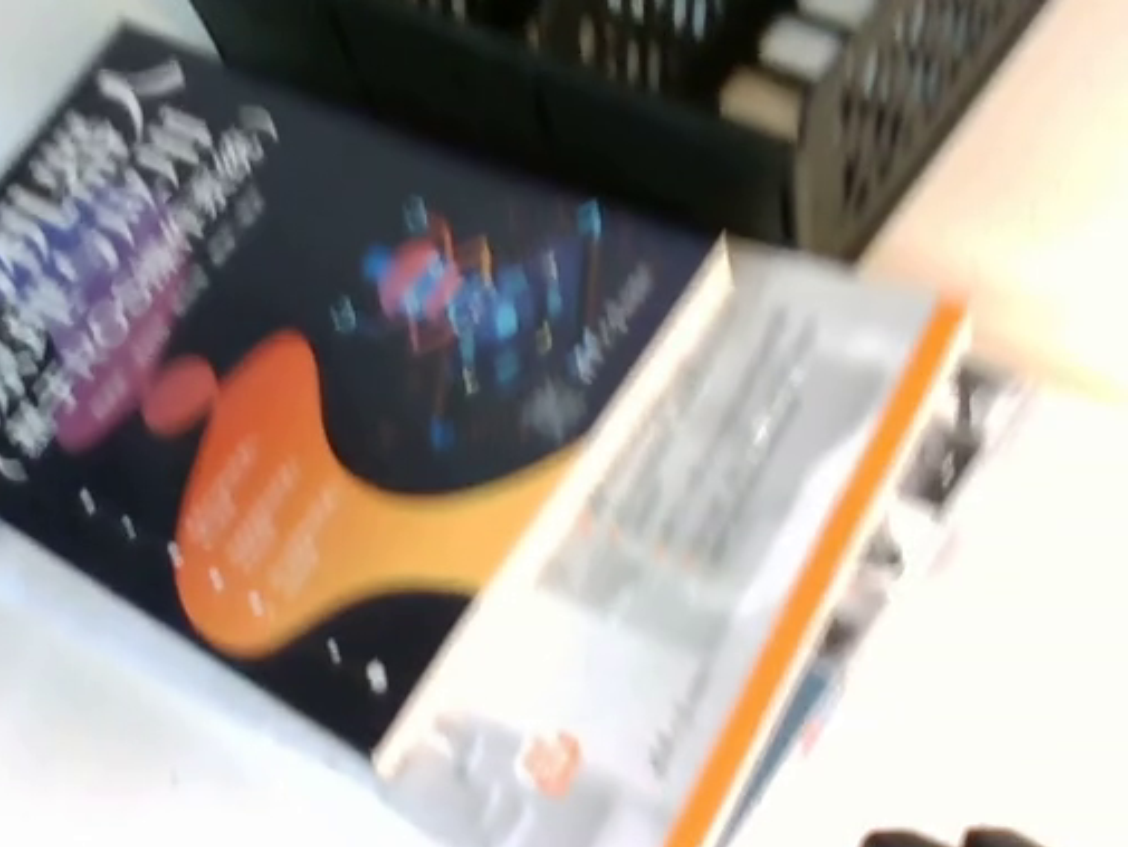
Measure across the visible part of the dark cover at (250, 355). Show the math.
Physical size: about 16.0 cm
Endpoints: (105, 582), (393, 135)
Size in the image = sqrt((393 - 105)^2 + (582 - 135)^2) = 532 px
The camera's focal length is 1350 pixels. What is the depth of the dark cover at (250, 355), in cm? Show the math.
Distance from the camera = focal length * physical size / size in the image = 1350 * 16.0 / 532 = 40.6 cm
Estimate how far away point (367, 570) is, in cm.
35.9
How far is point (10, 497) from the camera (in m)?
0.41
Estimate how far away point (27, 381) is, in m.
0.42
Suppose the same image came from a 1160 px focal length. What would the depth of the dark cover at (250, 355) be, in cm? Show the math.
Distance from the camera = focal length * physical size / size in the image = 1160 * 16.0 / 532 = 34.9 cm
